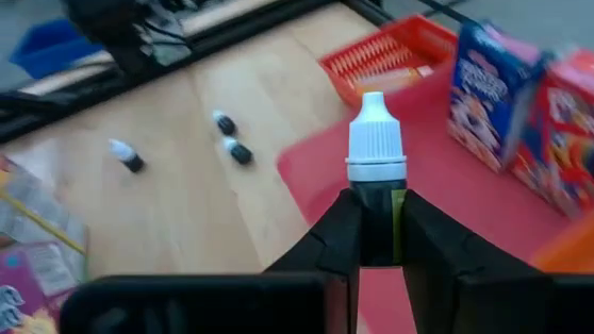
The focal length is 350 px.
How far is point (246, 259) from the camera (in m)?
0.320
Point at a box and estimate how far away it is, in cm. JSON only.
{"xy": [592, 142], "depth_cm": 23.7}
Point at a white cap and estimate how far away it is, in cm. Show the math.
Location: (375, 160)
Endpoints: (349, 138), (400, 134)
Apparent size = sqrt((400 - 349)^2 + (138 - 134)^2) = 51 px
Physical size ≈ 1.4 cm
Depth = focal length * physical size / apparent size = 350 * 1.4 / 51 = 9.6 cm
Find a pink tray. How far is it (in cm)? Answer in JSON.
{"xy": [485, 199], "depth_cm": 31.8}
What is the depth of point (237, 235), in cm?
33.9
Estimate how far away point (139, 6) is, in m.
0.504
